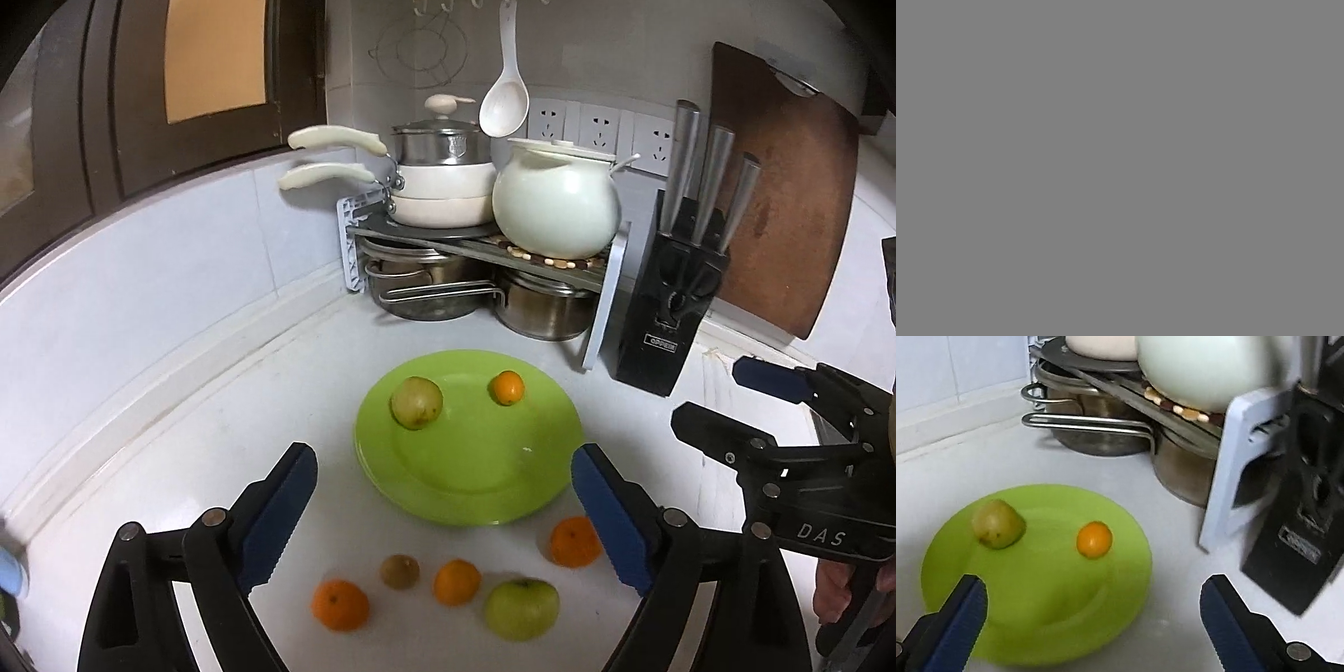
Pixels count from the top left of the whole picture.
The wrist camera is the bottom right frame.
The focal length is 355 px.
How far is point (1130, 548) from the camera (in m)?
0.334
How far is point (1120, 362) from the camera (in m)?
0.417
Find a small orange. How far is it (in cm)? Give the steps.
Location: (1095, 539)
Opposite edges: (1094, 520), (1094, 560)
Size in pixels = 560 − 520 = 40 px
True size ≈ 3.7 cm
Distance from the camera = focal length × true size ÷ size in pixels = 355 × 3.7 ÷ 40 = 32.8 cm
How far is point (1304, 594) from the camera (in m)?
0.262
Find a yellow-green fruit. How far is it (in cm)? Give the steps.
Location: (998, 524)
Opposite edges: (978, 507), (1015, 543)
Size in pixels = √((1015 − 978)² + (543 − 507)²) = 52 px
True size ≈ 5.0 cm
Distance from the camera = focal length × true size ÷ size in pixels = 355 × 5.0 ÷ 52 = 34.1 cm
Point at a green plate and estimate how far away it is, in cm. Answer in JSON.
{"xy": [1043, 604], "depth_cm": 29.7}
